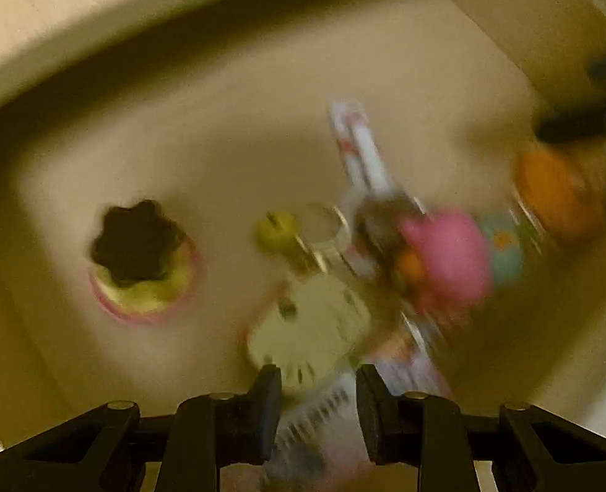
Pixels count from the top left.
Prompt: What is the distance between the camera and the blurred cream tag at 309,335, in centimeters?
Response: 21.4 cm.

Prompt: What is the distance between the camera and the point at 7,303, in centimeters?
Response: 19.8 cm.

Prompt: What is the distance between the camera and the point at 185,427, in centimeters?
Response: 8.2 cm.

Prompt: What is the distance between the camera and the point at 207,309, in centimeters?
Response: 22.5 cm.

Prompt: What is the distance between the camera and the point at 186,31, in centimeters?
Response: 27.4 cm.

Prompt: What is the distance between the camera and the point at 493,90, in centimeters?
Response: 30.9 cm.

